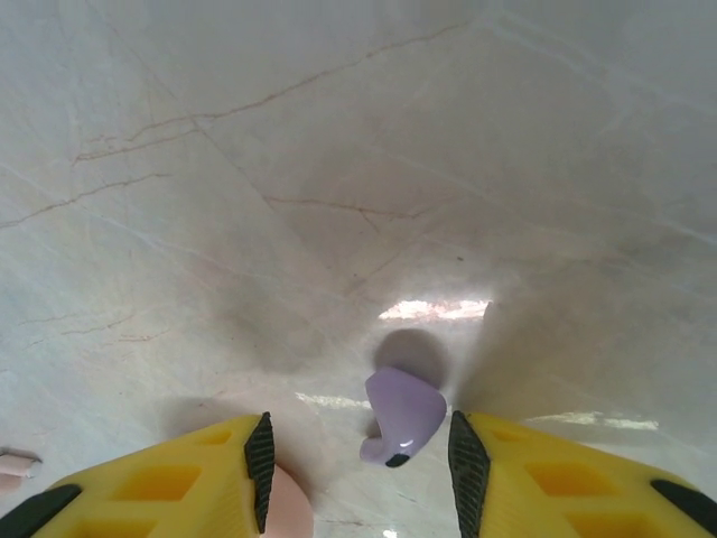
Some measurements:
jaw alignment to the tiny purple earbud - Right by 0.009 metres and up by 0.010 metres.
